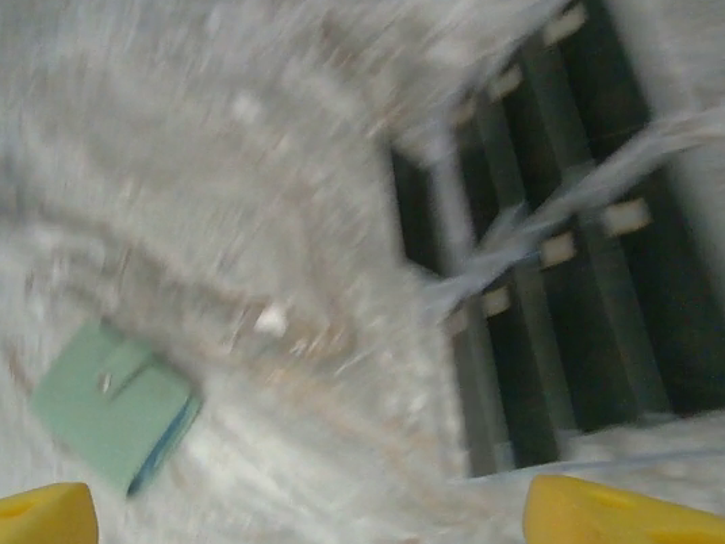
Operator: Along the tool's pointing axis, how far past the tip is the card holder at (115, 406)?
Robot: 216mm.
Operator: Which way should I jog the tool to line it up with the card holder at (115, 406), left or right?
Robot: Left.
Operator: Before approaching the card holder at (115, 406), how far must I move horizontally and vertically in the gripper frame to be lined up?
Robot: 125mm left and 136mm down.
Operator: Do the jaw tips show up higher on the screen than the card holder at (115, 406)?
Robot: No.
